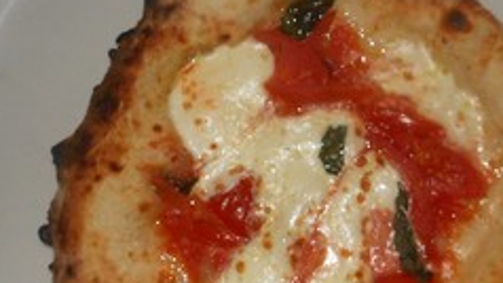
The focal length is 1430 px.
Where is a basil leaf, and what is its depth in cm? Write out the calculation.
Location: (408, 239)
Opposite edges: (400, 184), (421, 281)
Size in pixels = sqrt((421 - 400)^2 + (281 - 184)^2) = 99 px
Actual size: about 3.1 cm
Depth = focal length * actual size / size in pixels = 1430 * 3.1 / 99 = 44.8 cm
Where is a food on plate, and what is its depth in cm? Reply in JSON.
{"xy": [313, 195], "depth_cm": 45.5}
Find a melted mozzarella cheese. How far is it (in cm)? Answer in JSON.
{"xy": [299, 186], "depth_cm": 45.6}
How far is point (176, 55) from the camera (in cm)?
47.4
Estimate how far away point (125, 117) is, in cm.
46.8
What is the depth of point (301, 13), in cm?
47.6
